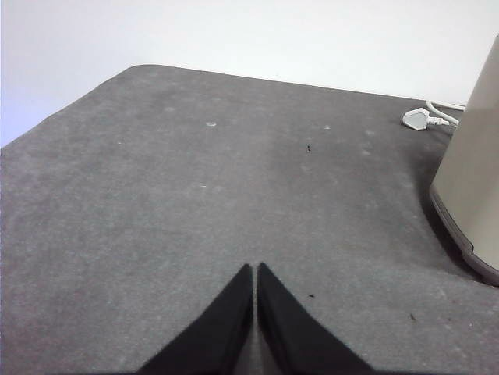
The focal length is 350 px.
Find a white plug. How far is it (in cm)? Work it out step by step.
Position in the image: (416, 119)
Edges: (422, 108), (426, 128)
Span in the image = sqrt((426 - 422)^2 + (128 - 108)^2) = 20 px
Actual span: about 3.2 cm
Depth = focal length * actual span / span in the image = 350 * 3.2 / 20 = 56.0 cm
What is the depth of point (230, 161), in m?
0.430
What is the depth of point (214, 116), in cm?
54.1
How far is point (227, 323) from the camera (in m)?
0.084
